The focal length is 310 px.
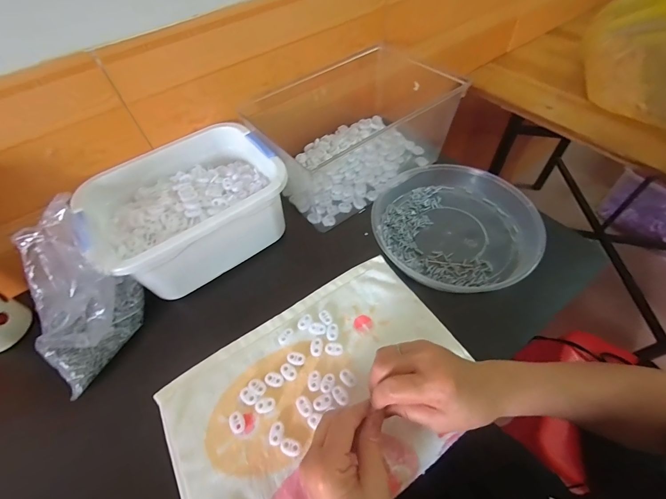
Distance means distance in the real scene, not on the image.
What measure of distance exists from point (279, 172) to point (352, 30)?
1.051ft

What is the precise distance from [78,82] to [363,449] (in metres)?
0.505

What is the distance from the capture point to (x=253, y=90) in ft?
1.632

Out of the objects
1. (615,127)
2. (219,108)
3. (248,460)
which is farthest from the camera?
(615,127)

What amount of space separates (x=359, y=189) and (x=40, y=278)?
44.4cm

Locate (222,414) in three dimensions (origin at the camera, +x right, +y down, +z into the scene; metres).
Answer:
(-0.125, 0.186, 0.354)

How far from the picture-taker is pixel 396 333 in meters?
0.393

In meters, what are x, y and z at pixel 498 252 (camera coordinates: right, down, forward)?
(0.241, 0.005, 0.458)

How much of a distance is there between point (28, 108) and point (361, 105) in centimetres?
55.5

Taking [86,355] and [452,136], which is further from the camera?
[452,136]

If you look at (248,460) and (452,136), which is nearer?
(248,460)

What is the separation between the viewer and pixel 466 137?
4.125 ft

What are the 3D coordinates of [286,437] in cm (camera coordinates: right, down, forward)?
(-5.0, 20.1, 33.5)

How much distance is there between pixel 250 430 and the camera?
0.343 m

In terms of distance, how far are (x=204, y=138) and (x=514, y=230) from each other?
49.9 cm

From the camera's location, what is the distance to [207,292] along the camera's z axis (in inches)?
18.28

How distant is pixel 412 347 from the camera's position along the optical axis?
30.0 cm

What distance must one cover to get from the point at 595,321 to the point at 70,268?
1608 millimetres

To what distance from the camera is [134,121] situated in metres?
0.431

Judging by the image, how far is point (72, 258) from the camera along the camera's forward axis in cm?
36.5

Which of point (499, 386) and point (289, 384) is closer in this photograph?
point (499, 386)

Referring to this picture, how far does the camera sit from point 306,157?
57.8cm

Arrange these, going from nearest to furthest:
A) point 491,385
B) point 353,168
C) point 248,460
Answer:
point 491,385, point 248,460, point 353,168
